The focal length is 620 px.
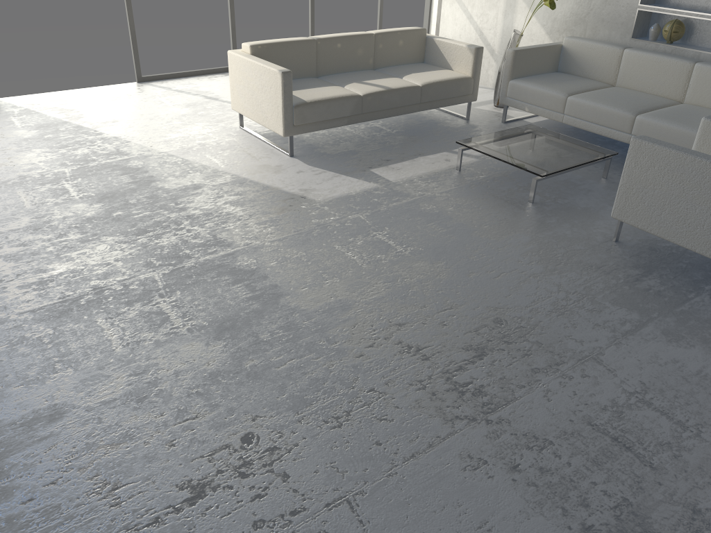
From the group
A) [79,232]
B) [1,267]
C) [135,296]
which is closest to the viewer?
[135,296]

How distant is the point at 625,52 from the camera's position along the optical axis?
15.6 feet

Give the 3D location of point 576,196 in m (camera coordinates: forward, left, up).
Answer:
(3.86, -1.39, 0.44)

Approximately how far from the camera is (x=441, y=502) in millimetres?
1829

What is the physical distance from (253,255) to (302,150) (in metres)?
1.56

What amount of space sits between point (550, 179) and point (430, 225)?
116 cm

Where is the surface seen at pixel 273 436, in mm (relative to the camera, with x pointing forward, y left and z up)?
(2036, 270, -561)

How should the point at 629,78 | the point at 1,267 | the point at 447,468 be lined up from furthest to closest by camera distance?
1. the point at 629,78
2. the point at 1,267
3. the point at 447,468

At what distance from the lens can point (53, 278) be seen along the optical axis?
284cm

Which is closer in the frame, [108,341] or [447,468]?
[447,468]

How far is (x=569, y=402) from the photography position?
2224mm

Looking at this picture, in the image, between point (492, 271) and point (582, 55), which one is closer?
point (492, 271)

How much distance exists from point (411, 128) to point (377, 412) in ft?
10.8

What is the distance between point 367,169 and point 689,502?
283 centimetres

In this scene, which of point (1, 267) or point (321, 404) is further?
point (1, 267)

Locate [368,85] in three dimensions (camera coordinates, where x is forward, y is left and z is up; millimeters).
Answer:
(4630, -97, 1365)

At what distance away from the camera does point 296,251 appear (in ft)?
10.3

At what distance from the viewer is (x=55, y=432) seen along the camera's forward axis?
202 cm

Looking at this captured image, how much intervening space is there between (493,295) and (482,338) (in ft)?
1.15

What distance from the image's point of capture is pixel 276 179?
13.0 feet

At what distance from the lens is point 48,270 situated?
2902 millimetres

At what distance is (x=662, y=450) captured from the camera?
2.04 m

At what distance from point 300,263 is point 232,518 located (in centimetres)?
147
